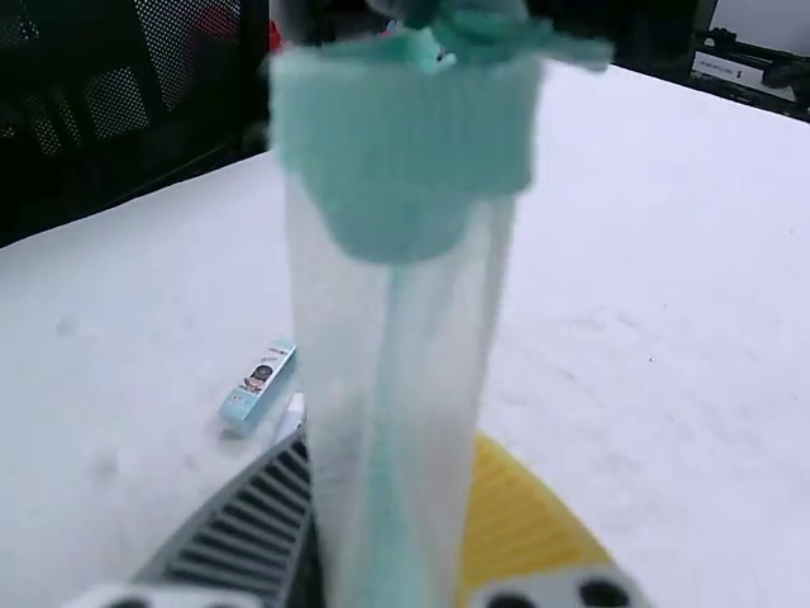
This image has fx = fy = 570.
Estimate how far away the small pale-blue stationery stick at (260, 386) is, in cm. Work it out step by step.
Physical size ≈ 1.8 cm
Opposite edges: (247, 376), (275, 398)
Apparent size = √((275 − 247)² + (398 − 376)²) = 36 px
Depth = focal length × physical size / apparent size = 570 × 1.8 / 36 = 28.5 cm
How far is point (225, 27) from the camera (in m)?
0.606
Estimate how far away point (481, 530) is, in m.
0.129
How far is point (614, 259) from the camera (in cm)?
38.6
